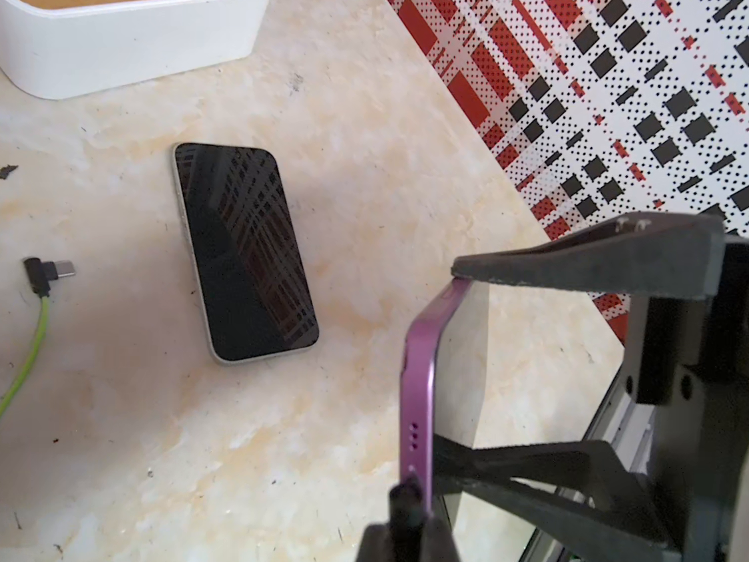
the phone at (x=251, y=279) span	14.5 cm
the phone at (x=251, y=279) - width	6.9 cm
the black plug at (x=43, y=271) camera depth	23.7 cm
